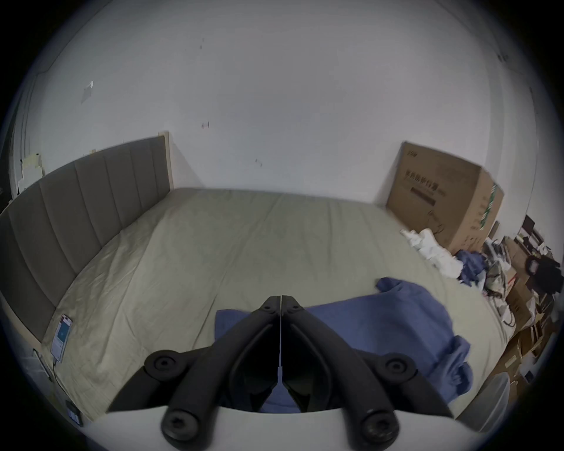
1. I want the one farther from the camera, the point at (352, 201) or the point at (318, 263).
the point at (352, 201)
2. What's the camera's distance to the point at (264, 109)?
roughly 30.3 inches
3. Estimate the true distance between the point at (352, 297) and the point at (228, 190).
roughly 33.8 inches
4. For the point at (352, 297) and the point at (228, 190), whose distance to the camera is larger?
the point at (228, 190)
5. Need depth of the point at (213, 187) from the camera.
roughly 39.3 inches
